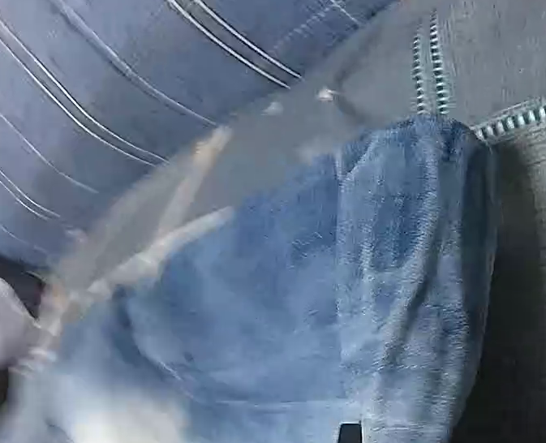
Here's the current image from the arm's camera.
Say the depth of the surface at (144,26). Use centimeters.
I'd estimate 37.2 centimeters.
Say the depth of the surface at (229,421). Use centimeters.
I'd estimate 18.4 centimeters.
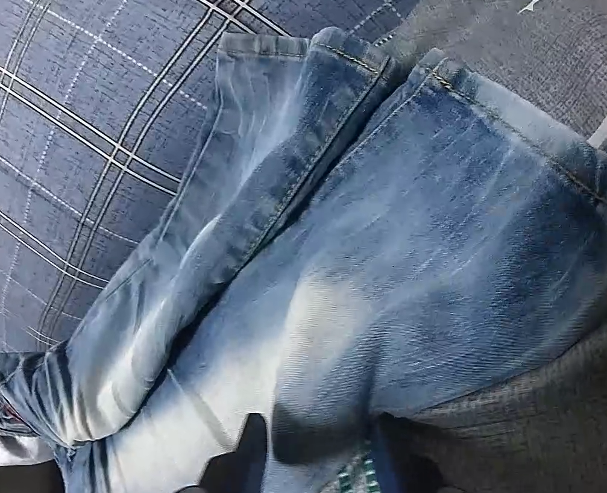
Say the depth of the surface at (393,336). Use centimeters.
I'd estimate 12.5 centimeters.
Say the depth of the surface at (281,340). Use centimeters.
I'd estimate 16.0 centimeters.
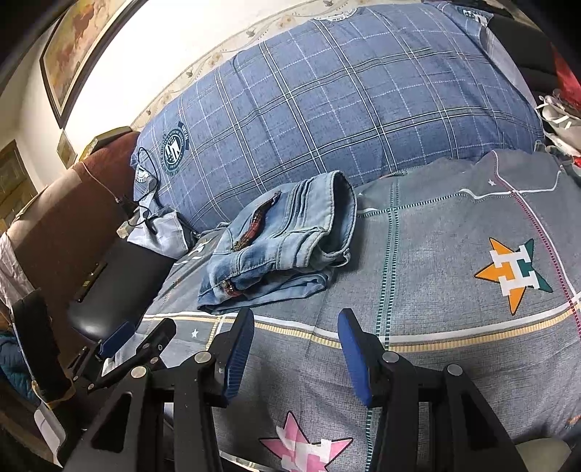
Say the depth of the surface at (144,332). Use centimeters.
I'd estimate 41.1 centimeters.
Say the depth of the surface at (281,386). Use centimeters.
I'd estimate 20.8 centimeters.
